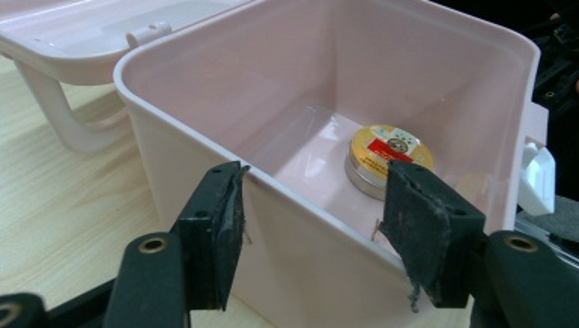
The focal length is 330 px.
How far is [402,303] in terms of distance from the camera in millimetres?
92

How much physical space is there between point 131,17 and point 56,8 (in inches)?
2.07

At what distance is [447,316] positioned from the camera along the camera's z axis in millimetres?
213

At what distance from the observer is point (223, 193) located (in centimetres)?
8.2

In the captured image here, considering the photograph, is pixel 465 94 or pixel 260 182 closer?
pixel 260 182

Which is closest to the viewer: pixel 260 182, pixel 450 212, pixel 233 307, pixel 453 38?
pixel 450 212

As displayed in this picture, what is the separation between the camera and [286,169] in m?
0.28

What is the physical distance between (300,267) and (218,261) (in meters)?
0.05

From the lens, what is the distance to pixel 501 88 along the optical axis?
231 mm

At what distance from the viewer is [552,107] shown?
262mm

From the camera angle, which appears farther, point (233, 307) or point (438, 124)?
point (438, 124)

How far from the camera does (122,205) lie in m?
0.23

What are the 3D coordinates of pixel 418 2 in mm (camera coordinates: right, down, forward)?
(97, -122, 244)

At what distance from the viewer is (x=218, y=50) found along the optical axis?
0.641 feet

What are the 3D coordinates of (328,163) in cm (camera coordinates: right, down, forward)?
(3.4, -0.1, 28.8)

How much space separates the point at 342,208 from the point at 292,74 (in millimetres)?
120

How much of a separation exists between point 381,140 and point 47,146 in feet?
0.90

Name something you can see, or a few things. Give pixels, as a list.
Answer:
- round gold-lidded tin (388, 157)
